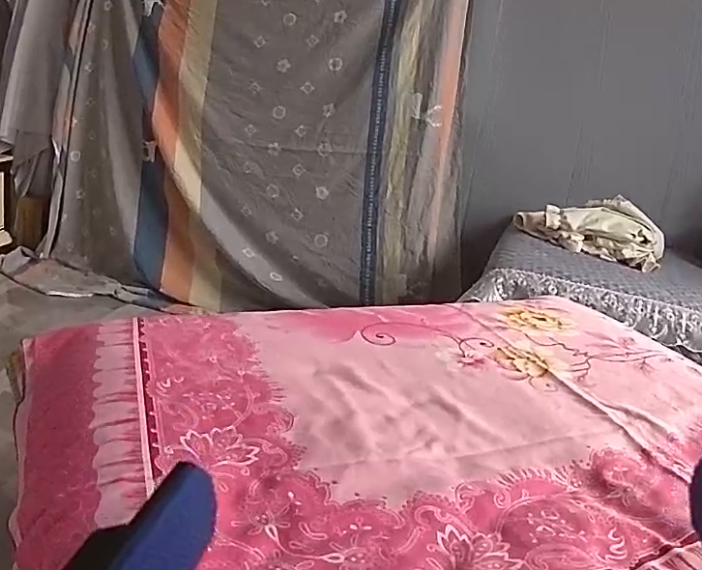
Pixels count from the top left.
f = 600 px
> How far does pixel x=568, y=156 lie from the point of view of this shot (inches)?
Maybe 87.0 inches.
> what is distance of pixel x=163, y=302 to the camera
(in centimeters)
Its depth is about 219.1 centimeters.
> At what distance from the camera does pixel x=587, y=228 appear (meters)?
Maybe 1.802 meters.
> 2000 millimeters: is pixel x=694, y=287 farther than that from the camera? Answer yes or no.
No
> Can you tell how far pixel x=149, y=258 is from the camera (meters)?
It's roughly 2.240 meters from the lens.
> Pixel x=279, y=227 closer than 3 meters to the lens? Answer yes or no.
Yes
